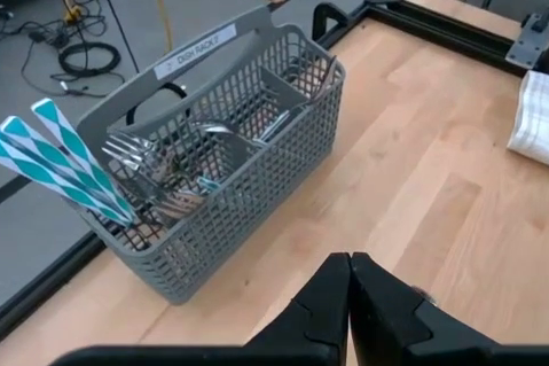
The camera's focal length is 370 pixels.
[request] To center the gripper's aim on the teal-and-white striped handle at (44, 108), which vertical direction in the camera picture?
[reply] The gripper should go up.
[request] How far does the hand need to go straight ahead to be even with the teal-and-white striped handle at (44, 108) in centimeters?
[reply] It's 16.0 cm.
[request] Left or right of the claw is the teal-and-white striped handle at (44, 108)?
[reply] Should be left.
